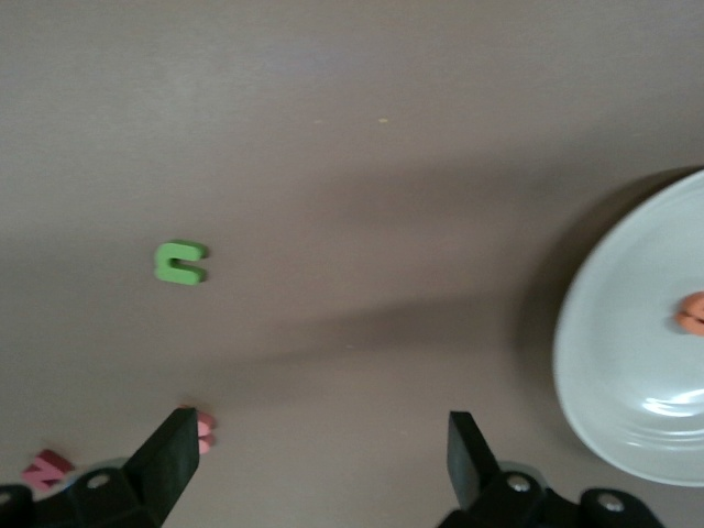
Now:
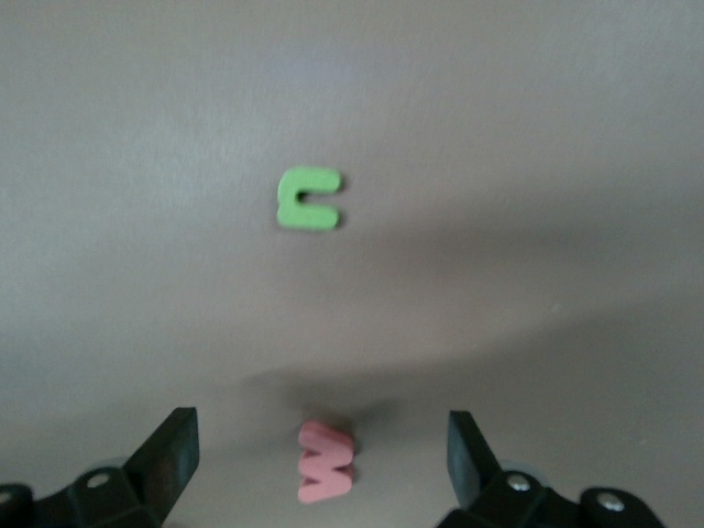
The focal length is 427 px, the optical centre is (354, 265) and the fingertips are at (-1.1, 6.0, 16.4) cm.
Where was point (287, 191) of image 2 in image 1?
[162, 259]
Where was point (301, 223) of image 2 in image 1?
[172, 280]
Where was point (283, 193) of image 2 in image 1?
[159, 259]
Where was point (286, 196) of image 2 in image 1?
[161, 261]
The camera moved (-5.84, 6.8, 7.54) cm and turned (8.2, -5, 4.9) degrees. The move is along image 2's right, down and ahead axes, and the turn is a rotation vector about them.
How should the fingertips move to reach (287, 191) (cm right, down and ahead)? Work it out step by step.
Same point in image 1: (162, 259)
Lens distortion: small
With the camera's turn undone = (162, 259) rotated by (-8.2, 5, -4.9) degrees = (206, 334)
Shift in y = 334 - 191 = 143 px
Pixels from centre = 334 - 265 = 69 px
Depth = (focal length * move down - pixels from centre * move ahead) / shift = (427 * 6.8 - 69 * 7.54) / 143 = (2903.6 - 520.26) / 143 = 2383.34 / 143 = 16.7 cm
Right of the camera = (x - centre x) * depth / focal length = (287 - 354) * 16.7 / 427 = -2.6 cm
Down from the camera = (y - centre y) * depth / focal length = (191 - 265) * 16.7 / 427 = -2.9 cm
Offset = (right, down, depth) - fingertips = (-2.6, -2.9, 16.7) - (-1.1, 6.0, 16.4) = (-1.5, -8.9, 0.3) cm
Would closing now pinch that exact spot? no
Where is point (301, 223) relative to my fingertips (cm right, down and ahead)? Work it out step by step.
Same point in image 1: (172, 280)
Lens distortion: small
With the camera's turn undone = (172, 280) rotated by (-8.2, 5, -4.9) degrees = (216, 354)
Shift in y = 354 - 223 = 131 px
Pixels from centre = 354 - 265 = 89 px
Depth = (focal length * move down - pixels from centre * move ahead) / shift = (427 * 6.8 - 89 * 7.54) / 131 = (2903.6 - 671.06) / 131 = 2232.54 / 131 = 17.0 cm
Right of the camera = (x - centre x) * depth / focal length = (301 - 354) * 17.0 / 427 = -2.1 cm
Down from the camera = (y - centre y) * depth / focal length = (223 - 265) * 17.0 / 427 = -1.7 cm
Offset = (right, down, depth) - fingertips = (-2.1, -1.7, 17.0) - (-1.1, 6.0, 16.4) = (-1.0, -7.7, 0.6) cm
Would closing now pinch that exact spot? no
